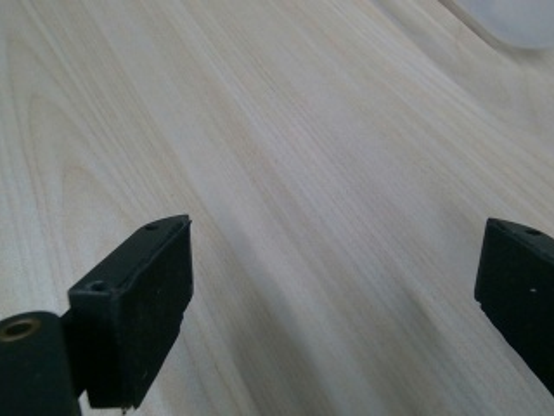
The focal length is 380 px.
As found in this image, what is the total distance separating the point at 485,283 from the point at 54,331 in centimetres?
9.0

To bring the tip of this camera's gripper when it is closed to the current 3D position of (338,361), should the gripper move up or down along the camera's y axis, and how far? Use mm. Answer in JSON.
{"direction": "down", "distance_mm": 40}

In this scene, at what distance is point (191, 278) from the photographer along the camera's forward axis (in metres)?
0.094

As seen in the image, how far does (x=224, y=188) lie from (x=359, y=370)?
78 mm

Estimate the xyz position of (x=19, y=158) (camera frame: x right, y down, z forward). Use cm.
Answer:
(-10.1, -1.9, 15.3)

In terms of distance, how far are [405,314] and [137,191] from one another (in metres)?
0.104

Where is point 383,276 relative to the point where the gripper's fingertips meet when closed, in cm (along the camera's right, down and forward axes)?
(2.1, 1.6, 1.2)

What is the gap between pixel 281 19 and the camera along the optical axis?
18.2 centimetres

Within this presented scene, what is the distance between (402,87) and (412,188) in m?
0.050

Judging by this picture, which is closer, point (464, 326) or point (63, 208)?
point (464, 326)

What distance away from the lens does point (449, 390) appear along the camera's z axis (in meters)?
0.108

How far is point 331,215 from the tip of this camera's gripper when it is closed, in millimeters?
24

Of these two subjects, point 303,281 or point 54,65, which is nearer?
point 303,281

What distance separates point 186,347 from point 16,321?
0.061 metres

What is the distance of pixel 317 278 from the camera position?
0.125m

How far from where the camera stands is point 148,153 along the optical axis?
15.1cm

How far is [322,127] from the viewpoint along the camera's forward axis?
0.498 ft

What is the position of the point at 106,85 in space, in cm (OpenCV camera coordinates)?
(-7.4, -5.3, 16.8)

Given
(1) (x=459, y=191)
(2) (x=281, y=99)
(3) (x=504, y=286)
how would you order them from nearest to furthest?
(3) (x=504, y=286) < (1) (x=459, y=191) < (2) (x=281, y=99)

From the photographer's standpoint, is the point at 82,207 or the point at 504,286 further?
the point at 82,207

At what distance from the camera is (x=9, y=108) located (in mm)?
165

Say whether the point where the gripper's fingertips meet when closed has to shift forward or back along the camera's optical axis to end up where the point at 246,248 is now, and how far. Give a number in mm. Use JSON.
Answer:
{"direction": "forward", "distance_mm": 19}

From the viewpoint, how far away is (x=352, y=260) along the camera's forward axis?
127mm

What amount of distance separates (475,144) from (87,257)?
0.493 ft

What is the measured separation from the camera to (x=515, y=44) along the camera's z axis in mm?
161

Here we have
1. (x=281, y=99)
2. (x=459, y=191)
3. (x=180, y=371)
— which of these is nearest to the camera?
(x=180, y=371)

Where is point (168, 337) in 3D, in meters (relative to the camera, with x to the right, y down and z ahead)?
(-0.023, 0.028, 0.082)
